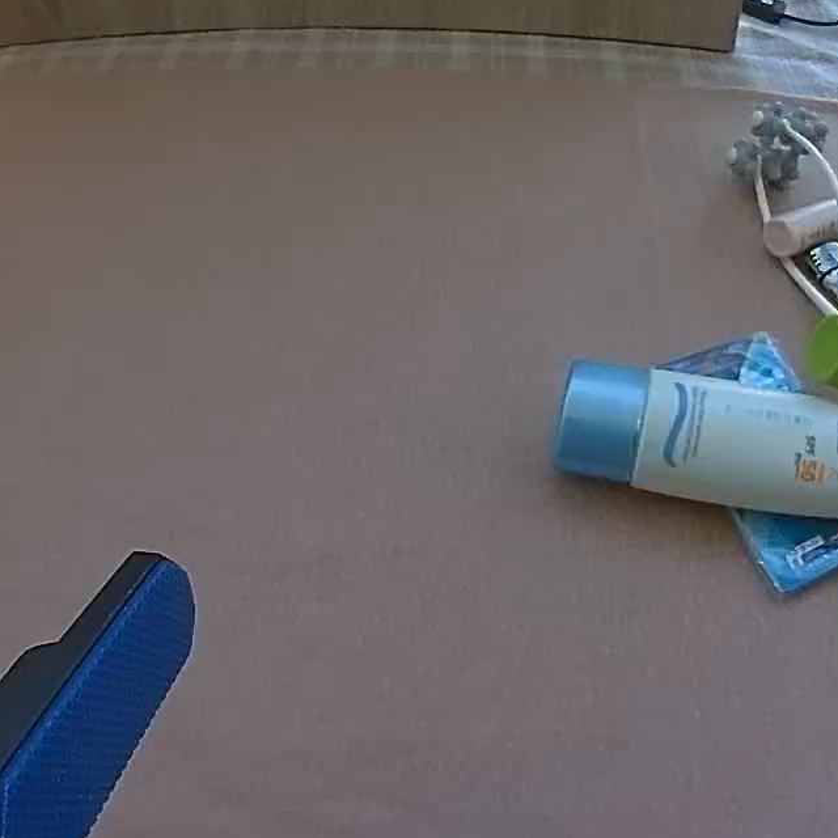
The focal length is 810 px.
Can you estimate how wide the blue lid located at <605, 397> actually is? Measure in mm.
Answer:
29 mm
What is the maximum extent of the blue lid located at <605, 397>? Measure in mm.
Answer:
41 mm
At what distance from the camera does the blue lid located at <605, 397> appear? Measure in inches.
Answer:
11.2 in
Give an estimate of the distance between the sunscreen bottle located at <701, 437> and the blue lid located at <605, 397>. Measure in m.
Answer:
0.037 m
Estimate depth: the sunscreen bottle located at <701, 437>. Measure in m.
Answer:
0.278 m
